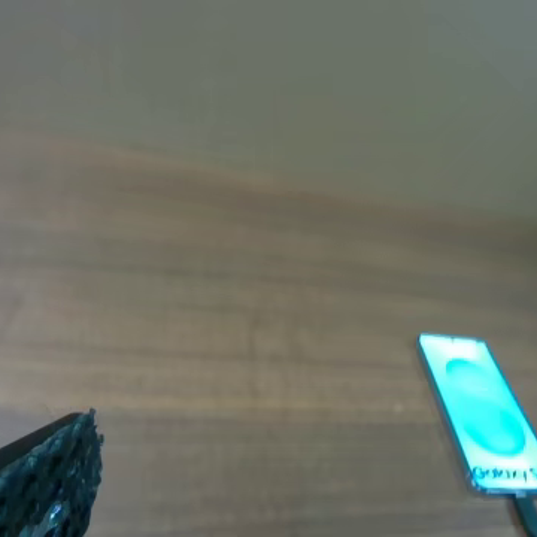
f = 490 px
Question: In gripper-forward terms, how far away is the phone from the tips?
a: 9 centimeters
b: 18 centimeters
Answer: b: 18 centimeters

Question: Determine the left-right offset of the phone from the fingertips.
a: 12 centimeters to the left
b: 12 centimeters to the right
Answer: b: 12 centimeters to the right

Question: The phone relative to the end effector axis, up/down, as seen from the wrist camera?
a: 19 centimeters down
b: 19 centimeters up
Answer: a: 19 centimeters down

